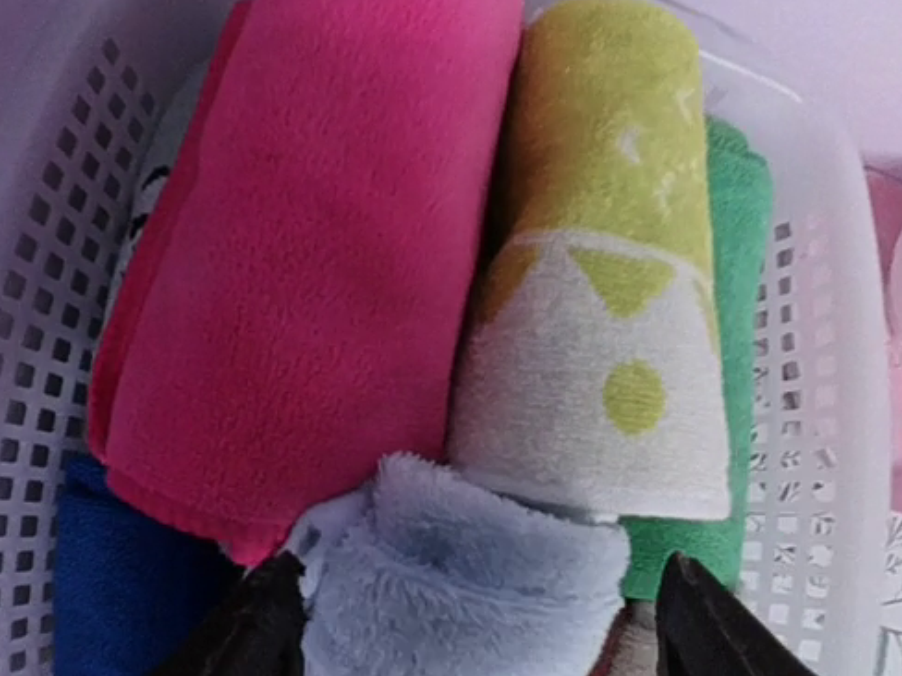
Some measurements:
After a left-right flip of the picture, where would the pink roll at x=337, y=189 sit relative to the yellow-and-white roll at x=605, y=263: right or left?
right
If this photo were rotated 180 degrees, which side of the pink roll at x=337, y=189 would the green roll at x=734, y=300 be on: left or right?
left
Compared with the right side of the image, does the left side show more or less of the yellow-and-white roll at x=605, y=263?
less
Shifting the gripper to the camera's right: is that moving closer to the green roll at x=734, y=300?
yes
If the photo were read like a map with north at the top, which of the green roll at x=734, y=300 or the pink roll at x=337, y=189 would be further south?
the green roll
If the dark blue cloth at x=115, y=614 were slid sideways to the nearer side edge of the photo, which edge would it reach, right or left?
left
